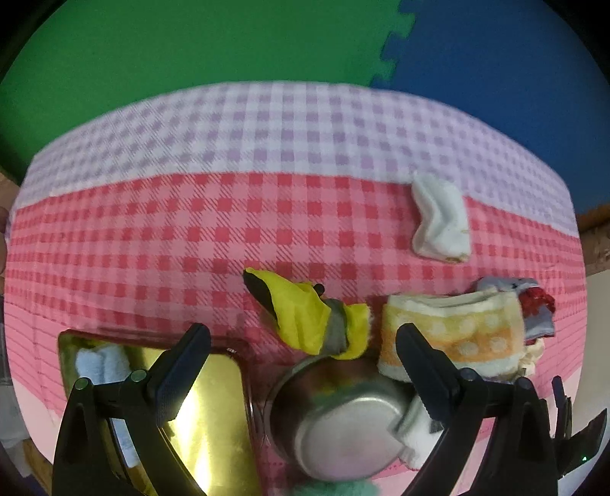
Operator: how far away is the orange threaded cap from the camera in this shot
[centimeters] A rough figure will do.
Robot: not in this picture
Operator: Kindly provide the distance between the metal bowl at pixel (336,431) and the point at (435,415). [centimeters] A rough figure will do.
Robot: 9
